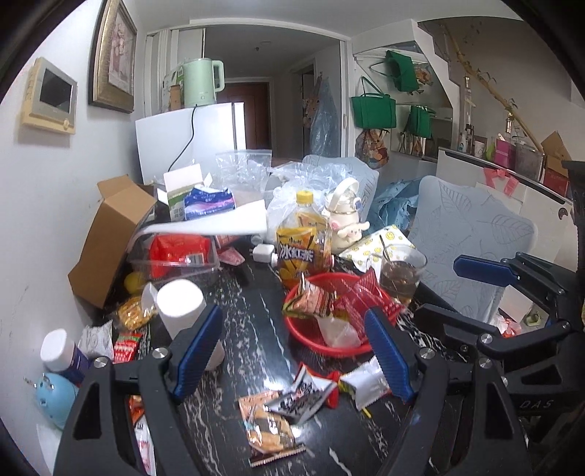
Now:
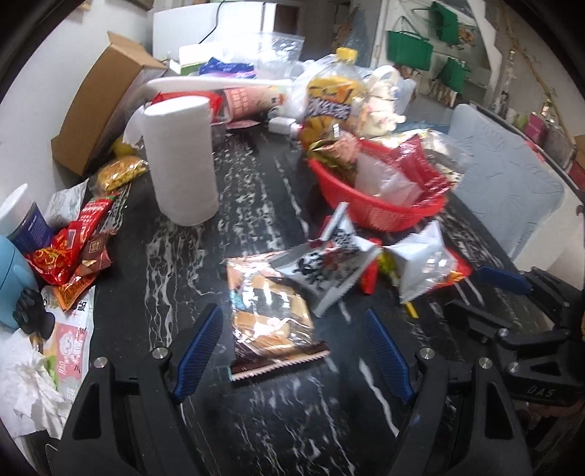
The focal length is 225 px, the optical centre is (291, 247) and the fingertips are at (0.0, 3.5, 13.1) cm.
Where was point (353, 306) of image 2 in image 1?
[324, 416]
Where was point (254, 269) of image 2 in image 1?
[256, 406]
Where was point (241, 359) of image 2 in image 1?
[255, 455]
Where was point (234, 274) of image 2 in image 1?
[244, 410]
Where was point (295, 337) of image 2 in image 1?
[284, 442]
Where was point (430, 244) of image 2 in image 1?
[373, 373]
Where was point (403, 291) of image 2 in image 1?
[357, 403]
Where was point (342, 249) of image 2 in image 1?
[306, 395]
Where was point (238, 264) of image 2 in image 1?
[245, 404]
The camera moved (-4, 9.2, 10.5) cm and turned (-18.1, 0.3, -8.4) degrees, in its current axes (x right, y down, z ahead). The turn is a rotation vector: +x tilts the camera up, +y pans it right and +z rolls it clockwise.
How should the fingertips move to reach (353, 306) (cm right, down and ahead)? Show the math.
Same point in image 1: (324, 416)
Lens distortion: significant, but it mostly cancels in the depth
Without the rotation = (324, 416) rotated by (18.1, -0.3, 8.4) degrees = (301, 326)
Disparity in x = 301 - 353 = -52 px
Pixels from centre = 301 - 291 = 10 px
Depth = (focal length * move right - pixels from centre * move ahead) / disparity = (225 * (-4) - 10 * 10.5) / (-52) = (-900 - 105) / (-52) = -1005 / (-52) = 19.3 cm
Right of the camera ~ 5.6 cm
Down from the camera ~ 5.2 cm
Offset = (right, down, depth) - fingertips = (5.6, 5.2, 19.3) - (0.0, 3.5, 13.1) = (5.6, 1.7, 6.2) cm
Between the fingers? no
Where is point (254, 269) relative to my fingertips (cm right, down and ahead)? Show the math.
Same point in image 1: (256, 406)
Lens distortion: too large to triangulate
Depth by eye ~ 17.4 cm
Right of the camera = (x - centre x) * depth / focal length = (254 - 291) * 17.4 / 225 = -2.9 cm
Down from the camera = (y - centre y) * depth / focal length = (269 - 247) * 17.4 / 225 = 1.7 cm
Offset = (right, down, depth) - fingertips = (-2.9, 1.7, 17.4) - (0.0, 3.5, 13.1) = (-2.9, -1.8, 4.3) cm
Between the fingers? no
